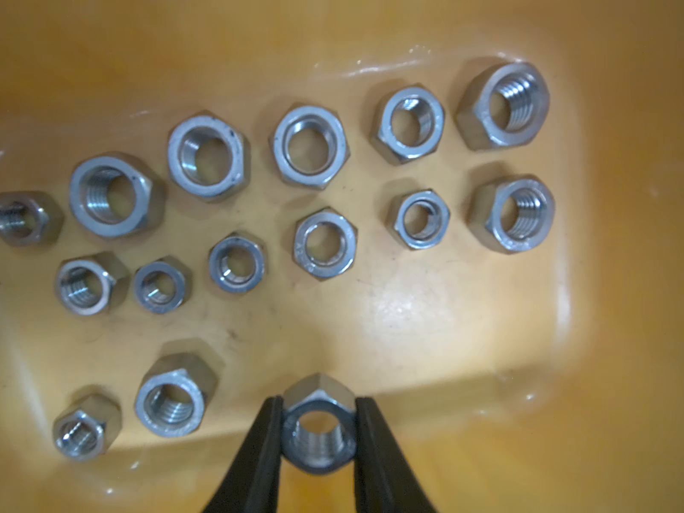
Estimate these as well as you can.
how far is point (495, 149) from point (606, 177) in real life
(Unit: cm) Return JSON. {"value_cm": 4.3}
If you stretched a string from point (605, 219) straight to point (228, 166), how long would it be in cm? Return JSON. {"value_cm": 13.6}
How far away does point (69, 273) sit from the point where this was shot in cm? Return JSON. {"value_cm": 8.8}
Quick one: depth of point (371, 250) in cm? Return JSON. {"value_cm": 10.6}
